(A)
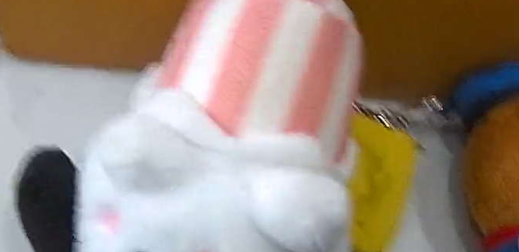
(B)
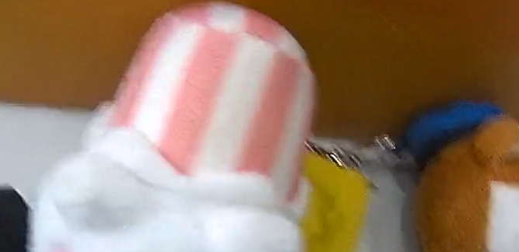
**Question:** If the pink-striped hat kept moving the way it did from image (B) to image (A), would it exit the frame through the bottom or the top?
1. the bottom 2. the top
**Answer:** 2. the top

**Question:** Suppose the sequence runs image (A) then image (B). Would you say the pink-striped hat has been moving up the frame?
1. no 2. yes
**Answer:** 1. no

